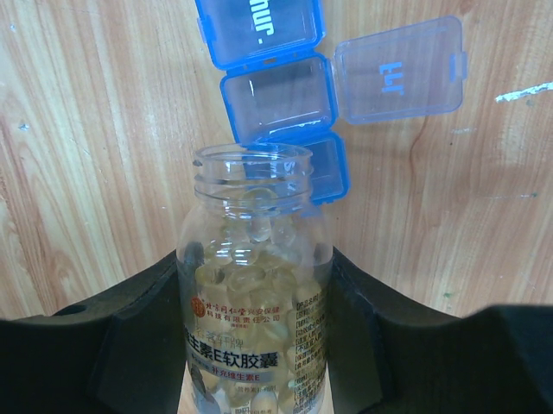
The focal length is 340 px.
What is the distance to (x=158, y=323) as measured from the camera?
0.092 m

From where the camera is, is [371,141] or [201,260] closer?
[201,260]

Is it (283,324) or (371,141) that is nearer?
(283,324)

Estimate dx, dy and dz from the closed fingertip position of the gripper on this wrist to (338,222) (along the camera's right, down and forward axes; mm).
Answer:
(38, -11, 16)

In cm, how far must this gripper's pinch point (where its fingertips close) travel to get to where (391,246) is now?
7.0

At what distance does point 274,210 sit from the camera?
93mm

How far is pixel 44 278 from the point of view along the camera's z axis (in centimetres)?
17.4

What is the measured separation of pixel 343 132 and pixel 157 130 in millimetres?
81

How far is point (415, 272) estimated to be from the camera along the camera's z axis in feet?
0.585

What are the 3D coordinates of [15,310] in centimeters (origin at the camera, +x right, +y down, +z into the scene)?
(-14.2, 5.8, 18.2)

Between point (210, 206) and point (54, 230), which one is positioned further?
point (54, 230)

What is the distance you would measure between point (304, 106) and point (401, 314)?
9.2 centimetres

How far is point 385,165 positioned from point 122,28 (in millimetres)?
123

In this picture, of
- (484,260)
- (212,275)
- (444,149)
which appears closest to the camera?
(212,275)

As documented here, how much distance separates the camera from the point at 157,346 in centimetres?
9.2

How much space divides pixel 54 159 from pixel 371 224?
0.150 metres

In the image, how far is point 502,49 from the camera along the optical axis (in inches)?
5.32

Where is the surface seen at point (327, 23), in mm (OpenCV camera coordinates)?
(21, -71, 130)

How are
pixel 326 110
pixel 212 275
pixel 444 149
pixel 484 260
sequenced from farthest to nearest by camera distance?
pixel 484 260 > pixel 444 149 > pixel 326 110 > pixel 212 275

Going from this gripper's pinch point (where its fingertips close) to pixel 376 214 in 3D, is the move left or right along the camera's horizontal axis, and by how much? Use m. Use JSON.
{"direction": "right", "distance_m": 0.056}

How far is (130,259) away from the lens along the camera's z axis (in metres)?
0.171

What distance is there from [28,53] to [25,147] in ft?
0.130

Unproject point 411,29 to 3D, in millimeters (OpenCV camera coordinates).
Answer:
(54, -69, 131)

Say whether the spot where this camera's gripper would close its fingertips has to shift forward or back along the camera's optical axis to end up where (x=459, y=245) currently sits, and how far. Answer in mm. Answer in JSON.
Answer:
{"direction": "forward", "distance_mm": 23}

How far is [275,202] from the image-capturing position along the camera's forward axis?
93 millimetres

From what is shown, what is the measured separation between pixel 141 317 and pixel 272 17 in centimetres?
9.8

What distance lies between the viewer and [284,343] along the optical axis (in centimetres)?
9.6
